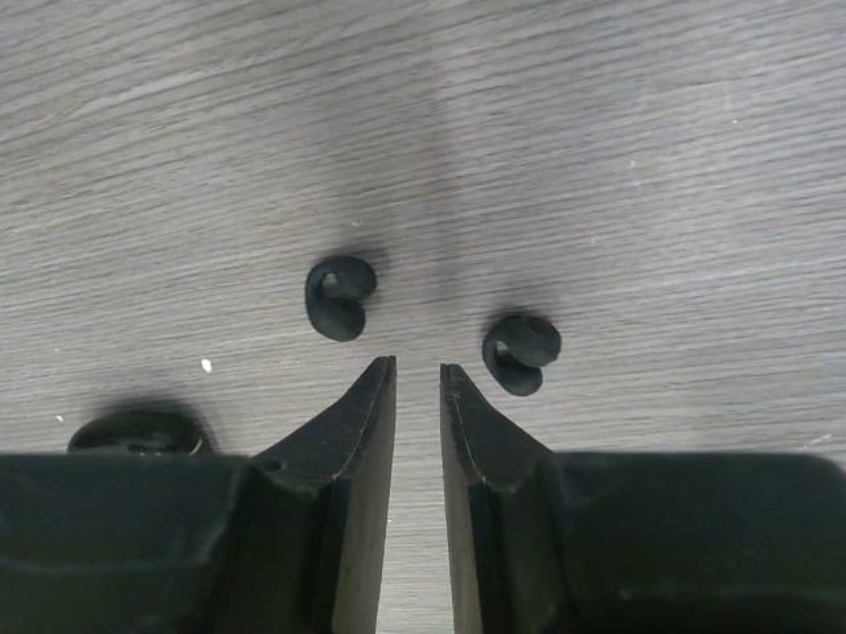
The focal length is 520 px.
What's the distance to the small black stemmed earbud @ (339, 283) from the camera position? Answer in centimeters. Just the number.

15.5

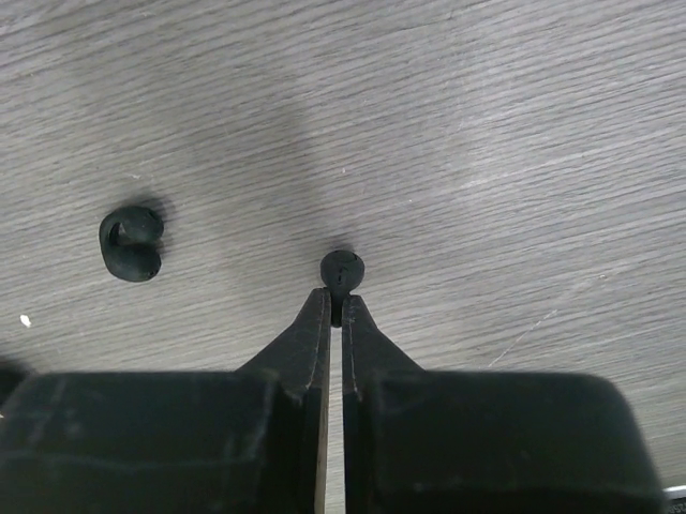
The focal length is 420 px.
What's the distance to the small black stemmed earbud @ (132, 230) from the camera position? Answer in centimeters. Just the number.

13.8

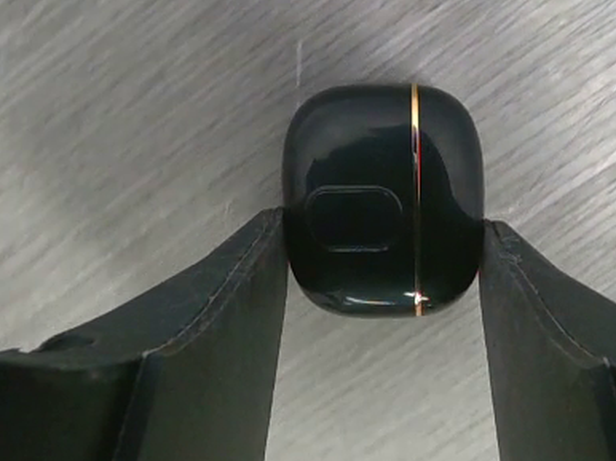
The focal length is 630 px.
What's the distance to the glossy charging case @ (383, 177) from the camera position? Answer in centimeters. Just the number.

13.2

